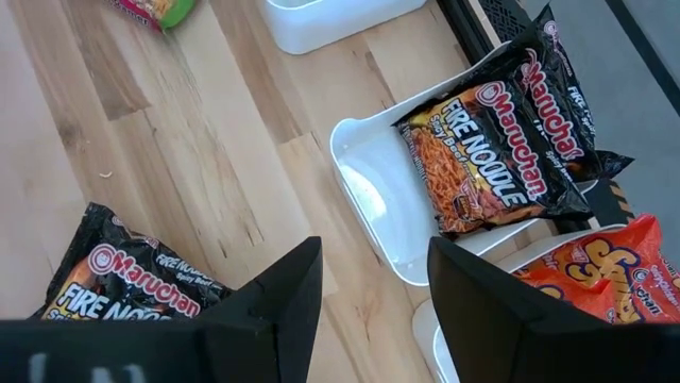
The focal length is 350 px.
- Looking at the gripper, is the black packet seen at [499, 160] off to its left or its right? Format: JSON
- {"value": "right"}
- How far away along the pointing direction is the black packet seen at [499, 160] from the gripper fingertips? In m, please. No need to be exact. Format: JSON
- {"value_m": 0.17}
